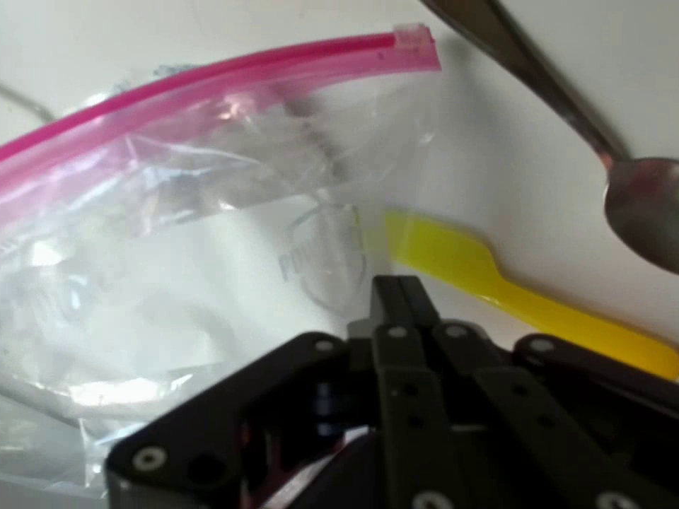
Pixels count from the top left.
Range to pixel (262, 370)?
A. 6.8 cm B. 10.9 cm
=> B. 10.9 cm
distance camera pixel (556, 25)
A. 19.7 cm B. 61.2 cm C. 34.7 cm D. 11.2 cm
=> A. 19.7 cm
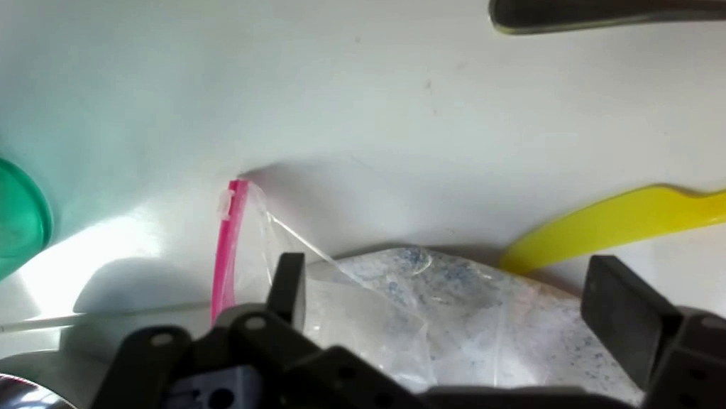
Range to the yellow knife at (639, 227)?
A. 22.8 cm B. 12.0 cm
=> A. 22.8 cm
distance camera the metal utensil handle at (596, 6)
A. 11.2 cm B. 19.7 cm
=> B. 19.7 cm
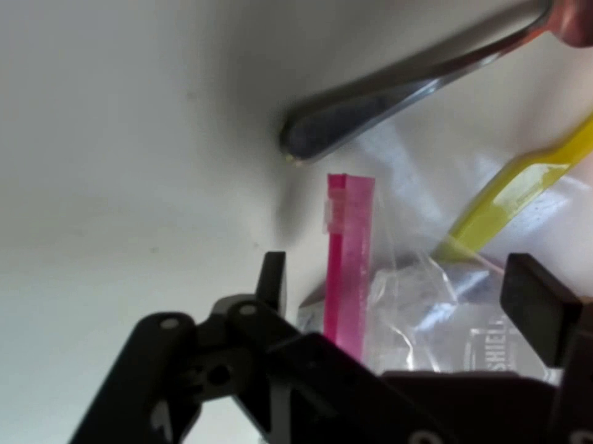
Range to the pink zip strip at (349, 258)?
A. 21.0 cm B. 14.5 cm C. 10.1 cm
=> B. 14.5 cm
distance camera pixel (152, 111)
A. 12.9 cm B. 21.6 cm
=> A. 12.9 cm
